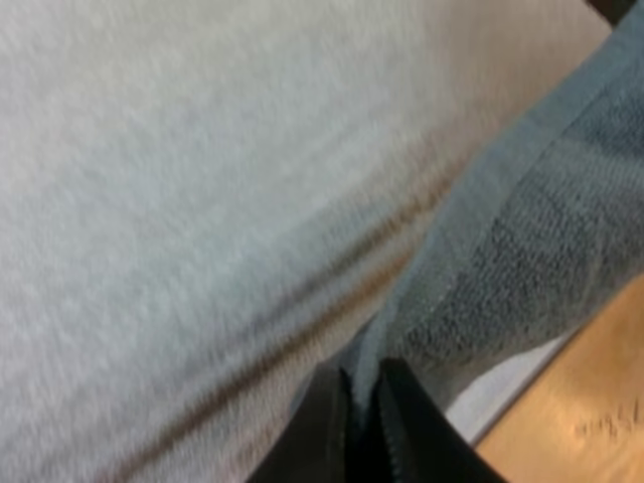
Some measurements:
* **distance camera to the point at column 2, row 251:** 43.1 cm
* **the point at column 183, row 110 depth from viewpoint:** 50.2 cm
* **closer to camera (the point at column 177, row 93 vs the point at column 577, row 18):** the point at column 177, row 93
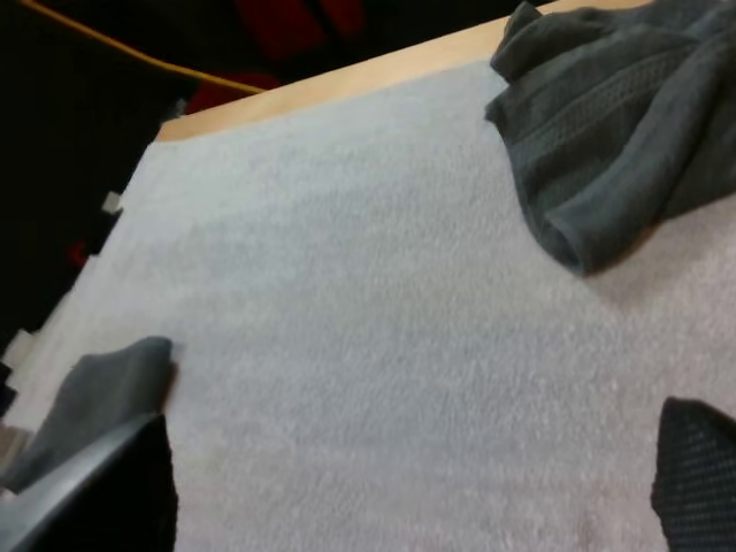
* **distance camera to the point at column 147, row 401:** 63.5 cm
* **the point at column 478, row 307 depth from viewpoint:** 51.8 cm
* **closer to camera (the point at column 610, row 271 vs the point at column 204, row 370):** the point at column 610, row 271
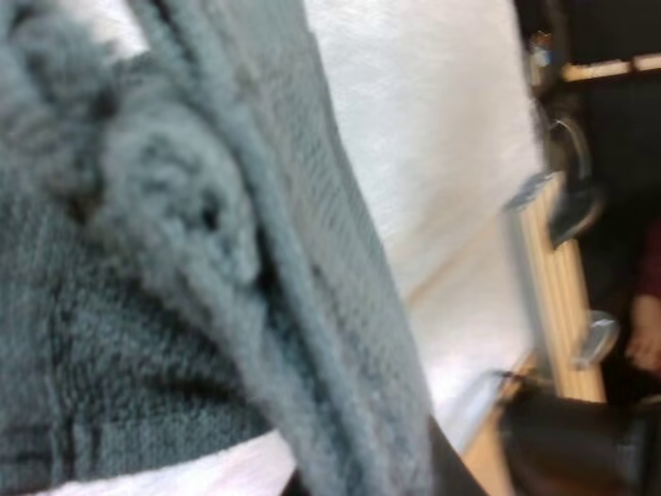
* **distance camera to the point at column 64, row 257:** 26.1 cm
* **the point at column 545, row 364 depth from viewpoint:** 51.6 cm
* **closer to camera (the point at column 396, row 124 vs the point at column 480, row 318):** the point at column 396, row 124
